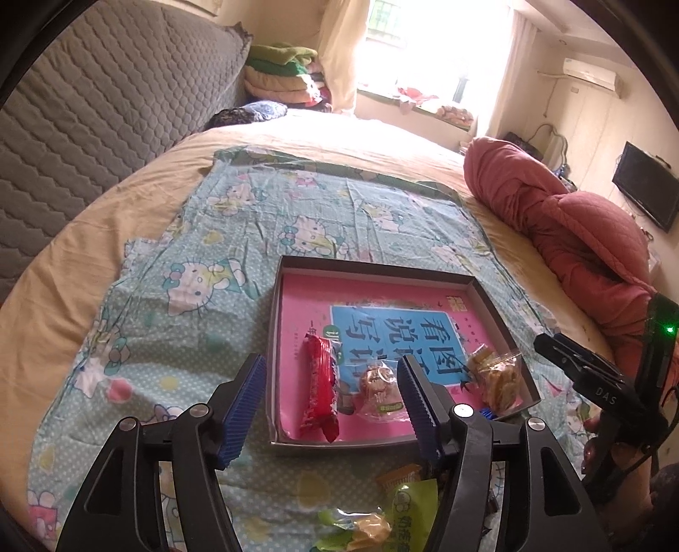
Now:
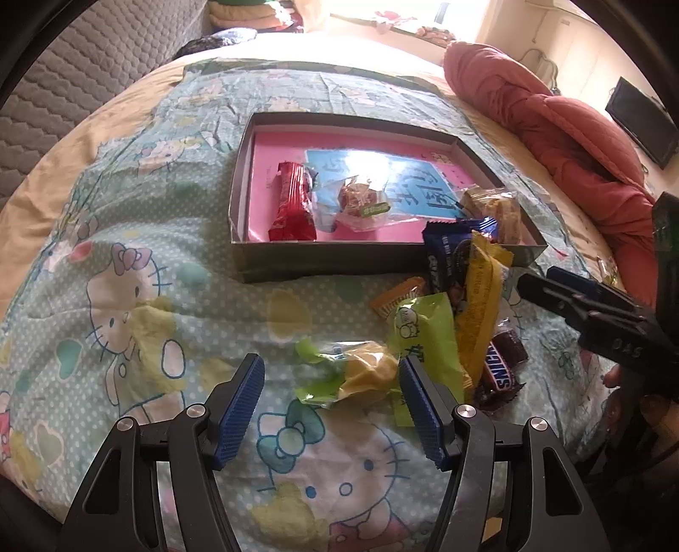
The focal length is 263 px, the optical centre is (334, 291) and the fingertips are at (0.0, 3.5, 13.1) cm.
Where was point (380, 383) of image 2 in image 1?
[377, 543]
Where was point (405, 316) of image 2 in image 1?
[401, 498]
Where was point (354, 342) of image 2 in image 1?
[361, 513]
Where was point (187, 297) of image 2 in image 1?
[233, 474]
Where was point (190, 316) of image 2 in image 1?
[236, 488]
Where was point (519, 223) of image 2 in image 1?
[517, 386]
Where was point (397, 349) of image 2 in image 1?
[391, 518]
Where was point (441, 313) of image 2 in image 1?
[428, 498]
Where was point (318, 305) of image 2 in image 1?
[336, 482]
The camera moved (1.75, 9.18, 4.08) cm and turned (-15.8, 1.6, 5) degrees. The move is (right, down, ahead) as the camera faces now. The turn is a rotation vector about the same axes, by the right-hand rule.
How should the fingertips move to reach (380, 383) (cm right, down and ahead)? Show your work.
Same point in image 1: (377, 543)
Lens distortion: too large to triangulate
Estimated depth ≈ 12.5 cm
Right of the camera ≈ 2.3 cm
Down from the camera ≈ 4.6 cm
Offset = (right, down, depth) - fingertips = (2.3, 4.6, 12.5) - (0.0, 3.5, 13.1) = (2.3, 1.1, -0.6) cm
Between the fingers? maybe
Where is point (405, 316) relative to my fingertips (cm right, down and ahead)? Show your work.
Same point in image 1: (401, 498)
Lens distortion: too large to triangulate
Estimated depth ≈ 14.6 cm
Right of the camera = (x - centre x) * depth / focal length = (405 - 334) * 14.6 / 263 = 3.9 cm
Down from the camera = (y - centre y) * depth / focal length = (316 - 291) * 14.6 / 263 = 1.4 cm
Offset = (right, down, depth) - fingertips = (3.9, 1.4, 14.6) - (0.0, 3.5, 13.1) = (3.9, -2.1, 1.5) cm
Between the fingers? no
